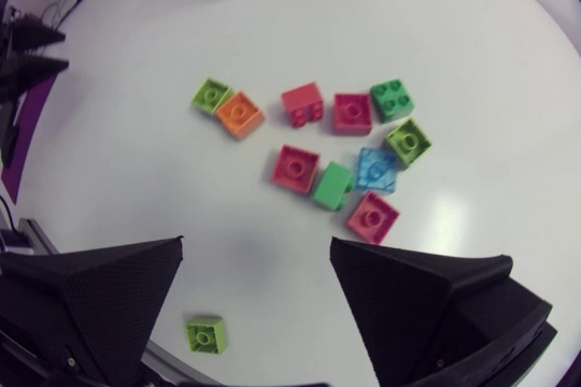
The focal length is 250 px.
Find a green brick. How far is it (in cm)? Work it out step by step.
Pixel: (337, 182)
Endpoints: (320, 179), (345, 192)
Apparent size = √((345 - 320)² + (192 - 179)²) = 28 px
Physical size ≈ 2.1 cm
Depth = focal length · physical size / apparent size = 250 · 2.1 / 28 = 18.8 cm
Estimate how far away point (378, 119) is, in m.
0.201
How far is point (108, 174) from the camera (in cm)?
27.4
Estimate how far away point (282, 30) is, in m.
0.245
